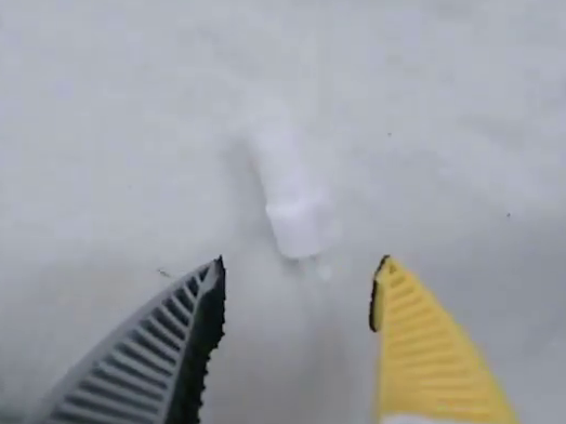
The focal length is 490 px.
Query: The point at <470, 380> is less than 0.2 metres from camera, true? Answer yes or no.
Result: yes
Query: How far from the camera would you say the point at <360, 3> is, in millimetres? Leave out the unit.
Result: 148
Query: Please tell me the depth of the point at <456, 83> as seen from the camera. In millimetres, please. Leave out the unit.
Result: 161
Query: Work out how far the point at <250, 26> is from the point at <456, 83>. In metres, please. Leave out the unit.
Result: 0.069
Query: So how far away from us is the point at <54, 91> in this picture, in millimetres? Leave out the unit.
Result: 150
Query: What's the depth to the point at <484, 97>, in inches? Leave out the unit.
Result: 6.5
